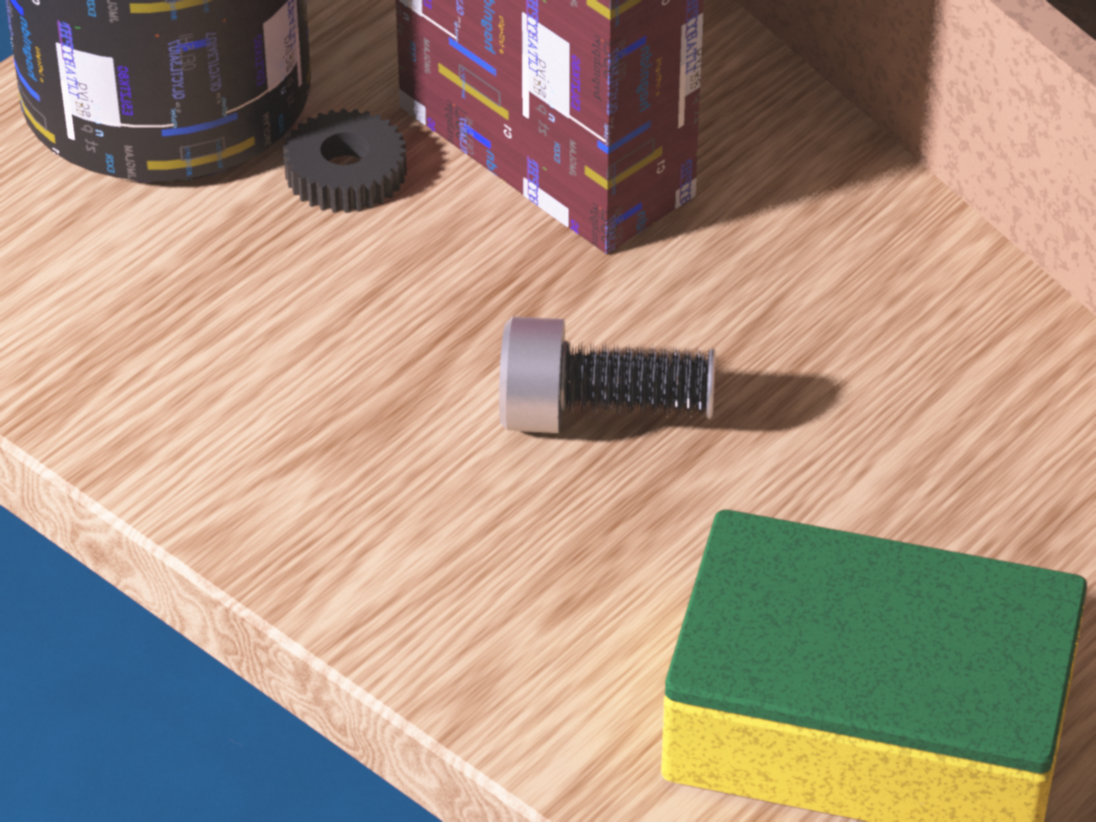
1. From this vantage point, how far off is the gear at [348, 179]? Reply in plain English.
The distance from the camera to the gear at [348, 179] is 100.9 cm.
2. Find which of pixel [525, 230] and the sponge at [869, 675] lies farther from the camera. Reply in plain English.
When pixel [525, 230] and the sponge at [869, 675] are compared by camera distance, the farther is pixel [525, 230].
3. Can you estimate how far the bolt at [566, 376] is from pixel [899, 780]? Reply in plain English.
Measured in 3D, the distance from pixel [899, 780] to the bolt at [566, 376] is 15.8 cm.
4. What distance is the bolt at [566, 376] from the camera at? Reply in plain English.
The estimated depth of the bolt at [566, 376] from the camera is 93.7 cm.
